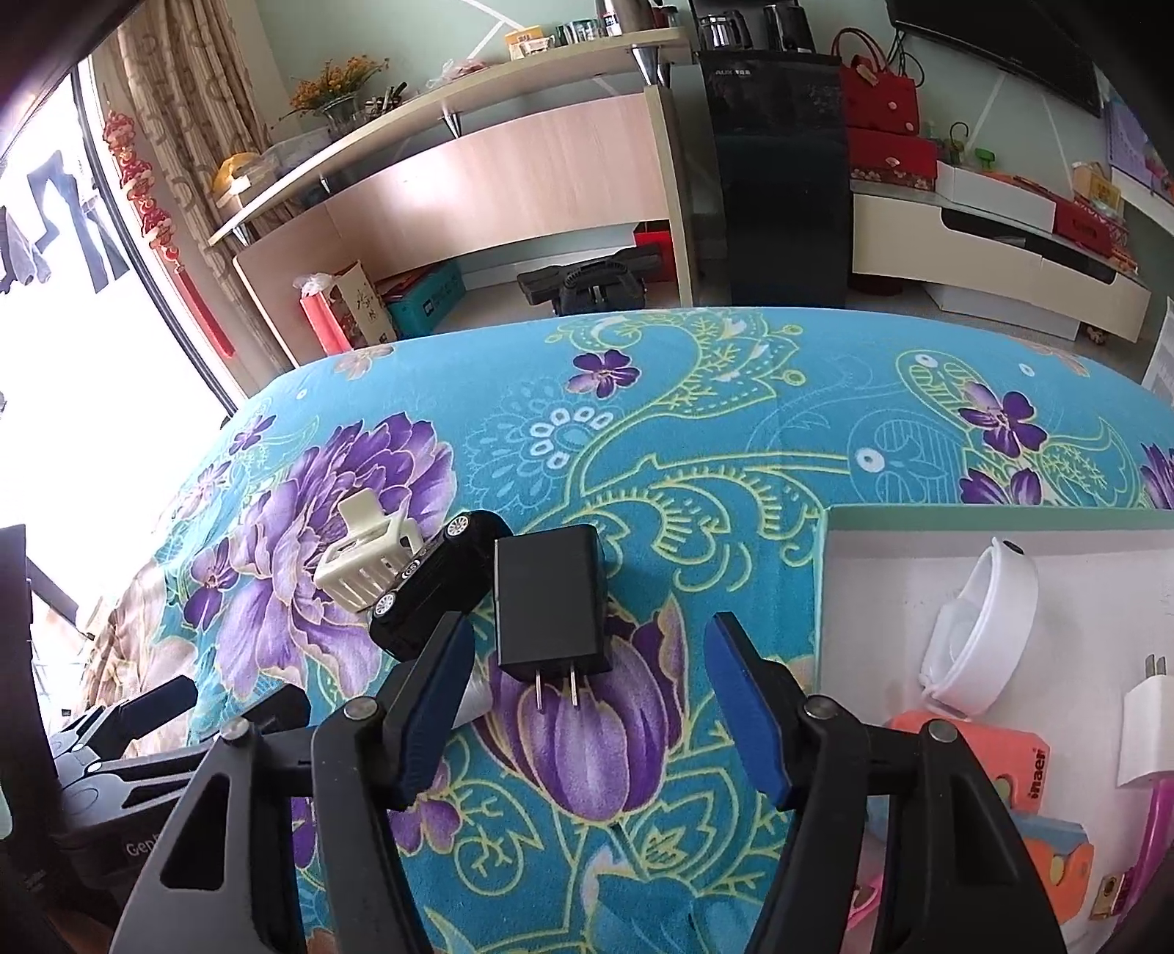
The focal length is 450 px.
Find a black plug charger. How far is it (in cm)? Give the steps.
Location: (548, 577)
Edges: (546, 531), (555, 680)
Size in the image = sqrt((555 - 546)^2 + (680 - 531)^2) = 149 px
Actual size ≈ 5.5 cm
Distance = focal length * actual size / size in the image = 450 * 5.5 / 149 = 16.6 cm
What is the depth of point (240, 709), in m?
0.170
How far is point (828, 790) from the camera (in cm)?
5.3
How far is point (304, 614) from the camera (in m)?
0.203
